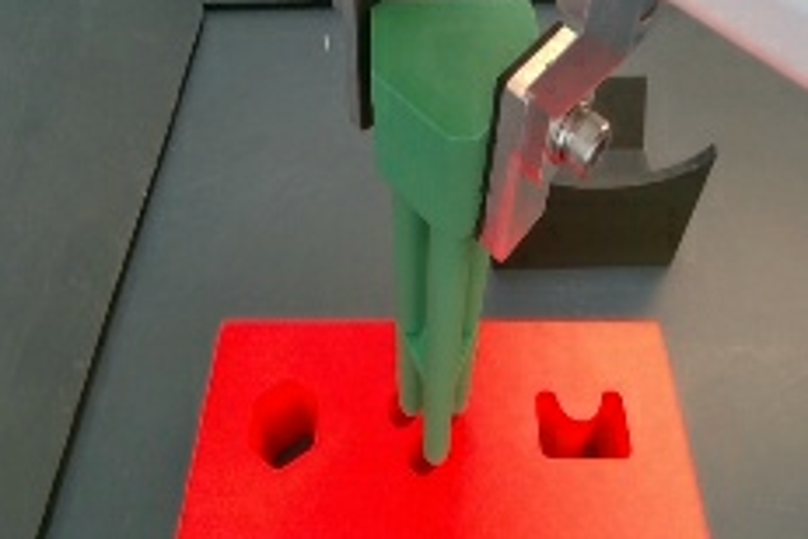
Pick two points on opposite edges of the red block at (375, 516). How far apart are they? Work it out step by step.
True size: about 22.6 cm
Edges: (183, 516), (701, 516)
Apparent size = 701 - 183 = 518 px
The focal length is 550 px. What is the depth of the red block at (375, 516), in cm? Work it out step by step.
Distance from the camera = focal length * true size / apparent size = 550 * 22.6 / 518 = 24.0 cm
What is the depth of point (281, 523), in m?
0.239
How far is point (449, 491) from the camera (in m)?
0.243
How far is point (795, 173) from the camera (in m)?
0.393
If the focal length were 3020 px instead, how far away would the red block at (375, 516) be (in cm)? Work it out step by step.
Distance from the camera = focal length * true size / apparent size = 3020 * 22.6 / 518 = 131.8 cm
